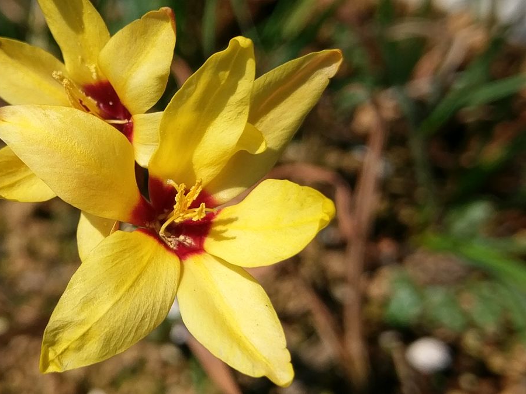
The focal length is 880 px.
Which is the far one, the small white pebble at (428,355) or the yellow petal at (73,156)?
small white pebble
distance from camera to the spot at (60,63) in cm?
12.2
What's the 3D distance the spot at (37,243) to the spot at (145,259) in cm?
7.5
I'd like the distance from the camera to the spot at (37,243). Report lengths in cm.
18.0
